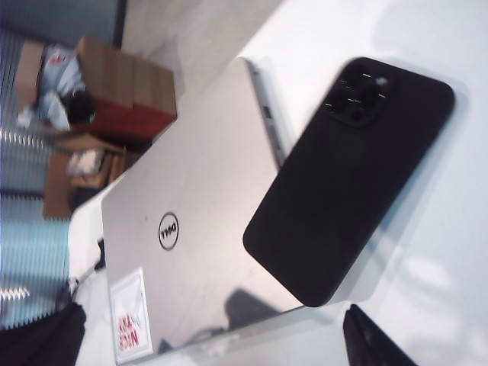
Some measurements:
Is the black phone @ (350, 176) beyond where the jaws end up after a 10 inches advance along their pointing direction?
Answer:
no
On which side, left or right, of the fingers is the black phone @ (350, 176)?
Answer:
Right, no doubt.
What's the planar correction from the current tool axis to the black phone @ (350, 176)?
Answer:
Move 2.9 inches to the right and 1.4 inches down.
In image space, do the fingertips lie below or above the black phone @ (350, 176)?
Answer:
The fingertips appear below the black phone @ (350, 176) in the camera image.
